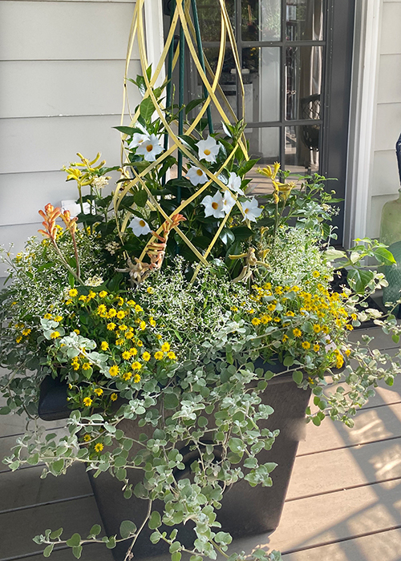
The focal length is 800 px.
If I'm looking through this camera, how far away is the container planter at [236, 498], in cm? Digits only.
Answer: 151.7
